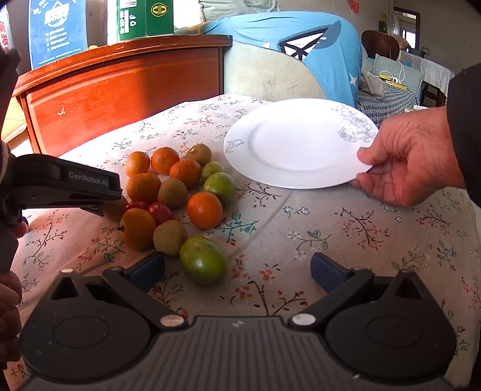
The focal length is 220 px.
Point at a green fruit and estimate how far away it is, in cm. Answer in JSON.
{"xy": [204, 262], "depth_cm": 13.1}
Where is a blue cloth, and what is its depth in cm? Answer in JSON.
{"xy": [324, 41], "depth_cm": 29.7}
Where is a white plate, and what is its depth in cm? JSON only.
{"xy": [294, 143], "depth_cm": 26.6}
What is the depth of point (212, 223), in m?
0.17
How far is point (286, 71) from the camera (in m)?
0.39
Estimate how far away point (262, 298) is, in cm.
13.3
